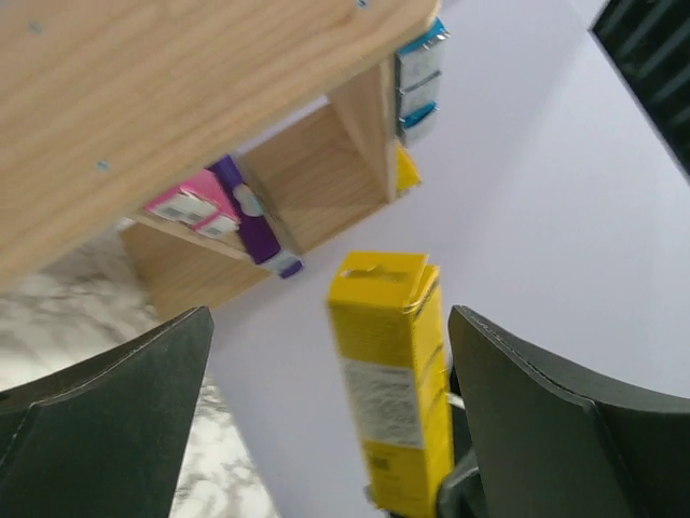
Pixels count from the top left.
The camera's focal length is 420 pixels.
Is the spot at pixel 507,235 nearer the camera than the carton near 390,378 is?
No

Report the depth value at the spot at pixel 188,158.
0.288 m

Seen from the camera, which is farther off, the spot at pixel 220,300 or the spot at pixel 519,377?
The spot at pixel 220,300

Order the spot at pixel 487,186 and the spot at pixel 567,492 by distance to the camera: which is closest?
The spot at pixel 567,492

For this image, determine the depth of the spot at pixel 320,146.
0.686 m

